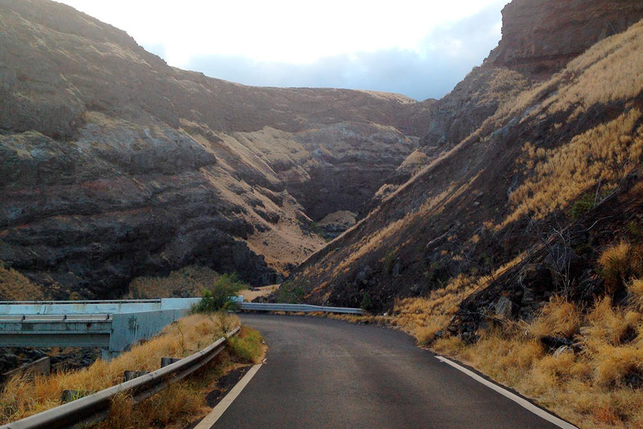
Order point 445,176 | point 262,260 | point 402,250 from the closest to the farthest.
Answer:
1. point 402,250
2. point 445,176
3. point 262,260

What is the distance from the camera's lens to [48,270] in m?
51.1

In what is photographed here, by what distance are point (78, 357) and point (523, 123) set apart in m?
29.1

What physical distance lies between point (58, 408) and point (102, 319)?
69.4 ft

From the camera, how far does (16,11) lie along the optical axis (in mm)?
73250

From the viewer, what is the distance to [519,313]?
10.4 m

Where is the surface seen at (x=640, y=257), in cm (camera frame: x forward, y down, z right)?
(834, 77, 574)

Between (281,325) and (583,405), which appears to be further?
(281,325)

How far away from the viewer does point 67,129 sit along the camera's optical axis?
5966 cm

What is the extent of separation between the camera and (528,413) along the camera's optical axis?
5.86 m

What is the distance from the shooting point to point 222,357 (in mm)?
10133

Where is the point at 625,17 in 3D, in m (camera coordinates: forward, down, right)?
(40.53, -17.18, 26.53)

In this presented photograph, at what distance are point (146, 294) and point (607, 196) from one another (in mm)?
54288

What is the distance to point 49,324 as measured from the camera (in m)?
23.3

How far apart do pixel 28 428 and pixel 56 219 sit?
190 ft

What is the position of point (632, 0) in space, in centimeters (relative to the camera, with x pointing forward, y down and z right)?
(4012, -1845, 2687)

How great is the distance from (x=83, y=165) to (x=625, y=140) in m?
58.3

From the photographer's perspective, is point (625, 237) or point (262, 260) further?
point (262, 260)

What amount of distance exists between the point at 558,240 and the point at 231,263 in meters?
56.9

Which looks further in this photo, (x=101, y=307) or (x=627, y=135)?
(x=101, y=307)

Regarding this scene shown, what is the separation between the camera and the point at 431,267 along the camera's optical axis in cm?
2261

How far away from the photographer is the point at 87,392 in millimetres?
5371

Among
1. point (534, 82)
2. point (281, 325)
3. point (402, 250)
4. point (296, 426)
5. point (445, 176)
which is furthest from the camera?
point (534, 82)
